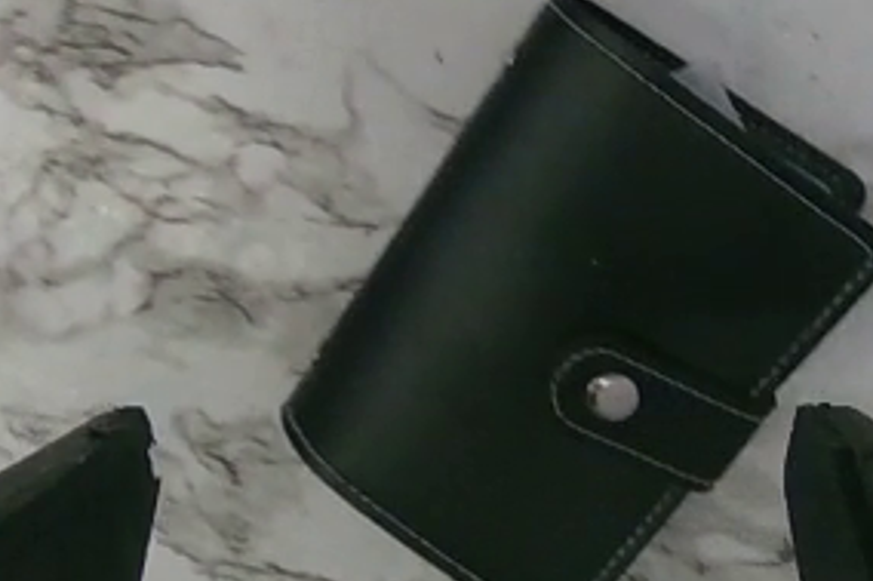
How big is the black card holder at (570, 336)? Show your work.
True span ≈ 10.9 cm
Edge pixels: (431, 561), (740, 98)
Apparent span = √((740 − 431)² + (561 − 98)²) = 557 px
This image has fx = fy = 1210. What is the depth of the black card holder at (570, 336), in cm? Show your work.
Depth = focal length × true span ÷ apparent span = 1210 × 10.9 ÷ 557 = 23.7 cm
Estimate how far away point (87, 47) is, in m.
0.249
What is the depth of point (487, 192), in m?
0.226
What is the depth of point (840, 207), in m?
0.212
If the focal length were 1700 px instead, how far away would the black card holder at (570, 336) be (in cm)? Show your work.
Depth = focal length × true span ÷ apparent span = 1700 × 10.9 ÷ 557 = 33.3 cm
